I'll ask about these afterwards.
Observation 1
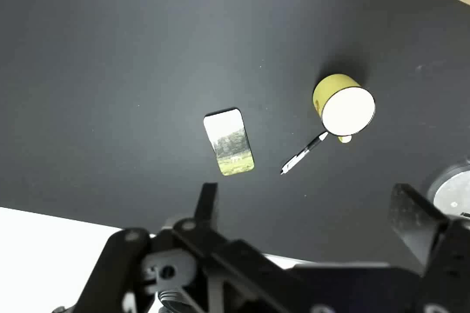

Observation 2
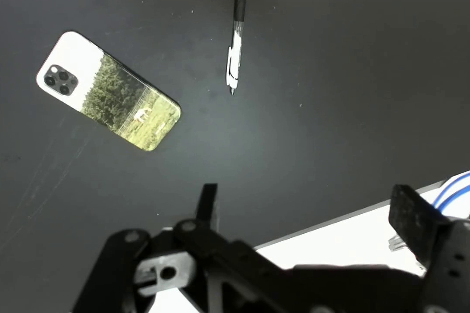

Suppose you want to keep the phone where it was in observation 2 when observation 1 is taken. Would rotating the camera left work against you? yes
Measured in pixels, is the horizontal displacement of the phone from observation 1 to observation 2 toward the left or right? left
